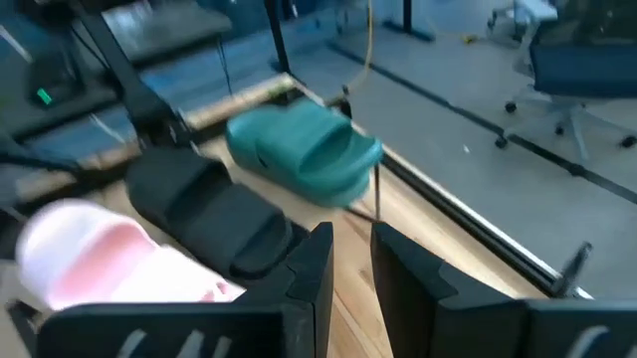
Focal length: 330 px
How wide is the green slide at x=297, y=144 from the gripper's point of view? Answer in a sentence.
The real width of the green slide at x=297, y=144 is roughly 11.1cm.
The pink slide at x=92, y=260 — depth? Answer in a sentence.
Measured from the camera, the pink slide at x=92, y=260 is 30.7cm away.
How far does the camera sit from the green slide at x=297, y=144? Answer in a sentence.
In this image, the depth of the green slide at x=297, y=144 is roughly 38.5cm.
